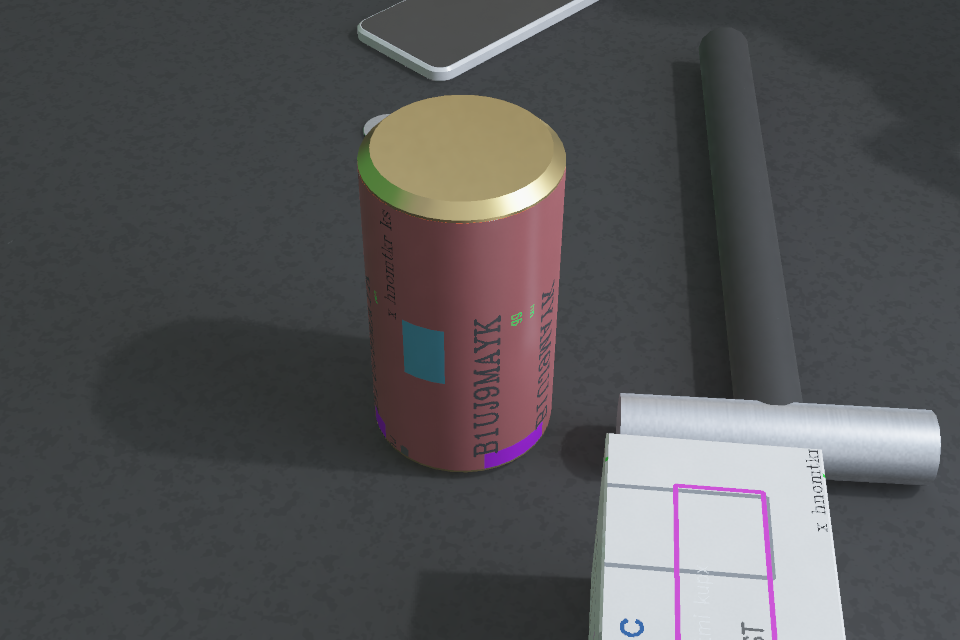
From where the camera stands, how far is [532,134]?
1.349ft

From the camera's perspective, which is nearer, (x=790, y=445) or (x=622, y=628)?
(x=622, y=628)

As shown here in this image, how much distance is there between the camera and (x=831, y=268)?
55.2 cm

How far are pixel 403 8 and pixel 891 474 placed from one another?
379mm

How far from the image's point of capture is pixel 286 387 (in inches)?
19.63

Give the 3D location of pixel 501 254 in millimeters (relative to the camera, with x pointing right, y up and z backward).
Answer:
(7, 20, -397)

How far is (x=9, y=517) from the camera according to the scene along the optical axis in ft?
1.48

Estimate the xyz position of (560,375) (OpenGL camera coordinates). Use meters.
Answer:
(0.031, -0.022, -0.504)

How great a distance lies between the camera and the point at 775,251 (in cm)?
52.6

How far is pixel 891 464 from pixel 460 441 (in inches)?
5.88

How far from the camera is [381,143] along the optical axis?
407 mm

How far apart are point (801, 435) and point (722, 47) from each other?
0.839 feet

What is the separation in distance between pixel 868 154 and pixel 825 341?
13.7 centimetres

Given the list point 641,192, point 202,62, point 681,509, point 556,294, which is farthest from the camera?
point 202,62

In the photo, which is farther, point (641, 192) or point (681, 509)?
point (641, 192)

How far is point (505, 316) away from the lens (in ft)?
1.36

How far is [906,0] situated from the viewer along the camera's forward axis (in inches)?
28.46
